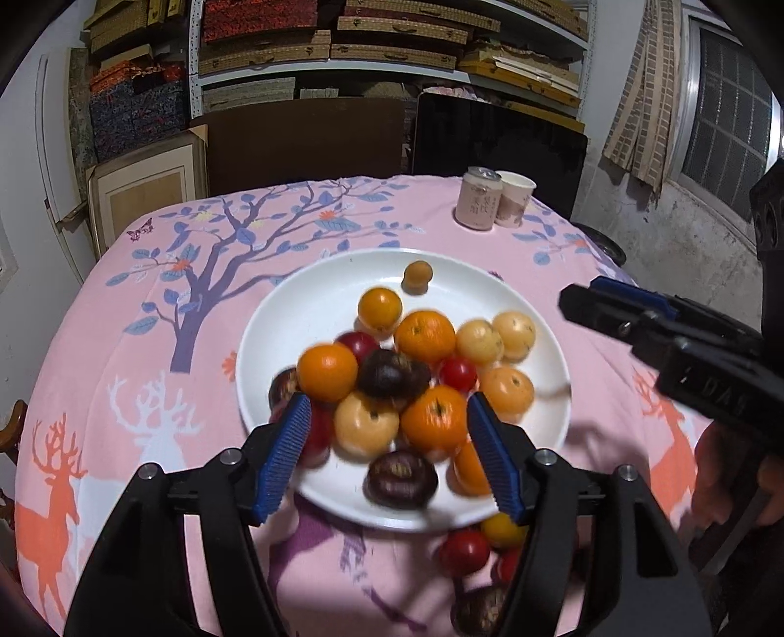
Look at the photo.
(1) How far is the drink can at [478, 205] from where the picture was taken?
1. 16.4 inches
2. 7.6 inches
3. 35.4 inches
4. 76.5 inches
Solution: 1
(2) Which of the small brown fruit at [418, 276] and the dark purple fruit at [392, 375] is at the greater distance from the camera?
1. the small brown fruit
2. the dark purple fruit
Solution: 1
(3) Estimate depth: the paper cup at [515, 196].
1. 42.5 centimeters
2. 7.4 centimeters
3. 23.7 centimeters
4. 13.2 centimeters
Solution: 1
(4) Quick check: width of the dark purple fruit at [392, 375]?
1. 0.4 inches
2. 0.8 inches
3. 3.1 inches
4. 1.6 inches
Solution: 4
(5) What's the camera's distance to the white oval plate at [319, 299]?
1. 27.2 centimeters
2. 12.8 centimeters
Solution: 1
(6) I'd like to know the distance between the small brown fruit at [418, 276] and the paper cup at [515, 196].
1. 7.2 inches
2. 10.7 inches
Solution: 2
